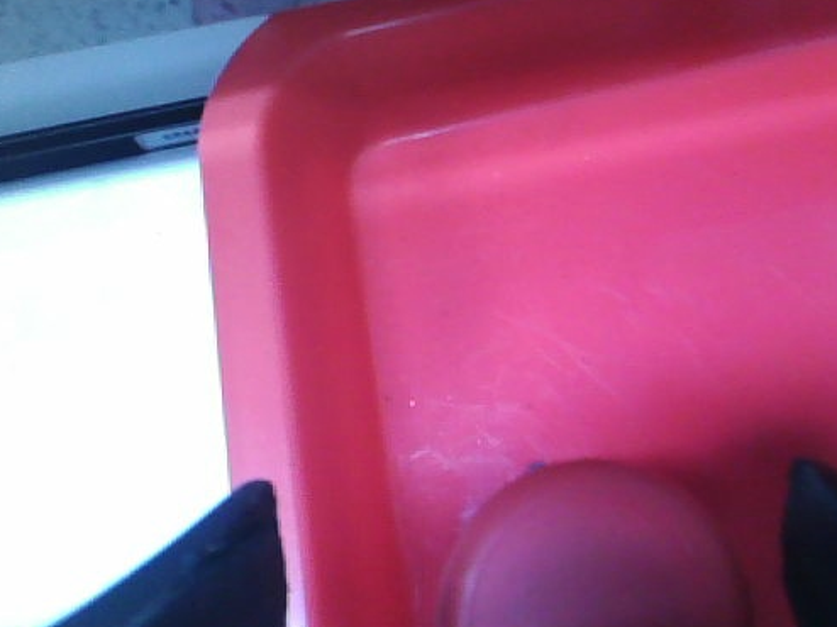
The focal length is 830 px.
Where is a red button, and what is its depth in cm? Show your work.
Pixel: (593, 599)
Edge pixels: (441, 597), (749, 597)
Size in the image = 749 - 441 = 308 px
True size ≈ 3.7 cm
Distance = focal length · true size / size in the image = 830 · 3.7 / 308 = 10.0 cm
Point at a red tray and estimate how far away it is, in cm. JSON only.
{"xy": [700, 244], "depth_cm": 18.9}
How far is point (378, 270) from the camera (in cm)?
19.3
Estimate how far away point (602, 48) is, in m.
0.188
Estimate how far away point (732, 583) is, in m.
0.099
